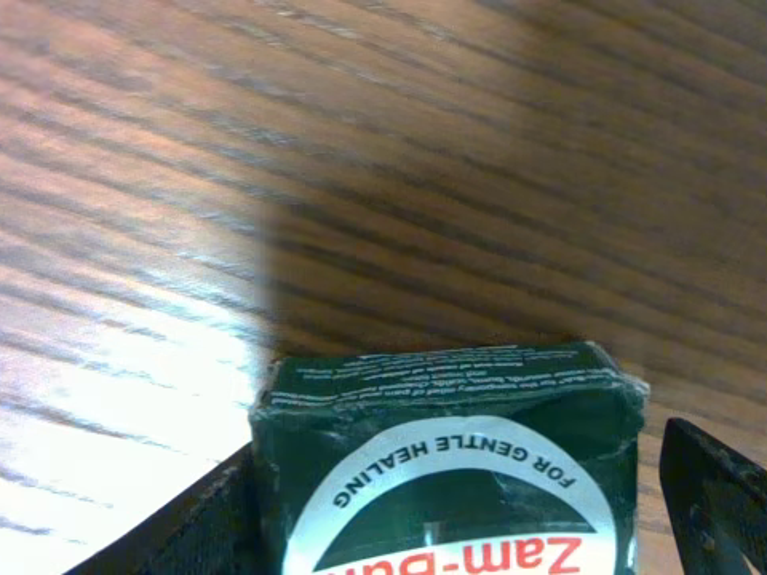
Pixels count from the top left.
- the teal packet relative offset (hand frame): 0.0 inches to the left / 0.6 inches up / 0.5 inches back.
